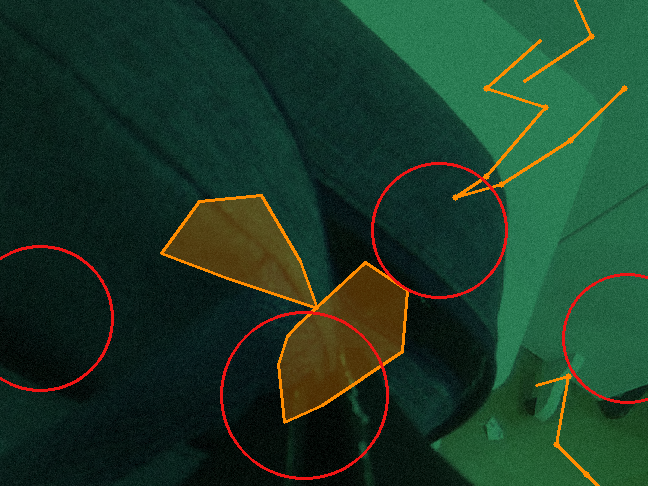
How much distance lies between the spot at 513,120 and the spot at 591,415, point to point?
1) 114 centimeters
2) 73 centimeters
1
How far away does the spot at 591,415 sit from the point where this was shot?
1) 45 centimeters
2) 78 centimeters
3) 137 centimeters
3
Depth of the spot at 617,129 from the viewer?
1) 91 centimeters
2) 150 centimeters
1
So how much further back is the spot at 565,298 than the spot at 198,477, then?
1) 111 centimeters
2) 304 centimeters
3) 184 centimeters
1
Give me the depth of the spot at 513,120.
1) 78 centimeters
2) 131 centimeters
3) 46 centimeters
3
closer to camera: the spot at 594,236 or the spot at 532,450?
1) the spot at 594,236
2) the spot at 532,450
1
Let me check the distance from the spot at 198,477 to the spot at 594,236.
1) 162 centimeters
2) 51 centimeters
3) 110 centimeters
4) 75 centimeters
3
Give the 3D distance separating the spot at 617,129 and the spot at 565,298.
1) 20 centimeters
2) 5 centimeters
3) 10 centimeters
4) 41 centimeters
4
